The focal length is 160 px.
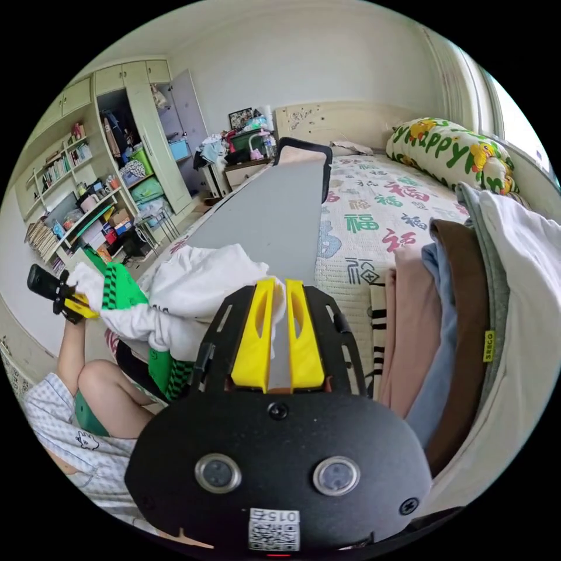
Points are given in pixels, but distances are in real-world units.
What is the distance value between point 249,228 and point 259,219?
0.175 ft

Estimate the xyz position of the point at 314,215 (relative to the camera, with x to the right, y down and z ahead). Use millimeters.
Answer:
(98, -191, 438)

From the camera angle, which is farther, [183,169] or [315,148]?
[183,169]

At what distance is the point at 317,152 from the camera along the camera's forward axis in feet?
3.71

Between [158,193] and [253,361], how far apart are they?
245.7cm

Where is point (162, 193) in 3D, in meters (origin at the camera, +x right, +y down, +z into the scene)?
(-1.532, -1.159, 1.630)

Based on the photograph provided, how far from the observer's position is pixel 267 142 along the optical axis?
4.426 ft

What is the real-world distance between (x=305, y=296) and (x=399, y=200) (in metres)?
0.61

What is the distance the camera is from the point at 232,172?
1.52 metres

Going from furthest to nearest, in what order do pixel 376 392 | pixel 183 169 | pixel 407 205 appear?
pixel 183 169 → pixel 407 205 → pixel 376 392

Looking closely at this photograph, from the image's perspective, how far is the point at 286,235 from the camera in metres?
0.39

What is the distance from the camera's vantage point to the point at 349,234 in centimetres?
37.5

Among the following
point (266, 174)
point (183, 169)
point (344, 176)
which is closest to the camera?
point (344, 176)

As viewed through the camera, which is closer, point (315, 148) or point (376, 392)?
point (376, 392)

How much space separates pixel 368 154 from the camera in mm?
1072

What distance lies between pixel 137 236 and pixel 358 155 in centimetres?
245.6

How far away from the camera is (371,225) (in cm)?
38.1

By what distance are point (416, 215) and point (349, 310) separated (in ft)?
1.41

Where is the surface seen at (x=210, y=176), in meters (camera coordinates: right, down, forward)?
(-0.866, -1.314, 1.673)

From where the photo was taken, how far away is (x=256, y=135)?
1.27 m

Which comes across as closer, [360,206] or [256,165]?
[360,206]

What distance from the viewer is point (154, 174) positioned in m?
1.47

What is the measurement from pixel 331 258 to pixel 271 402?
305 millimetres
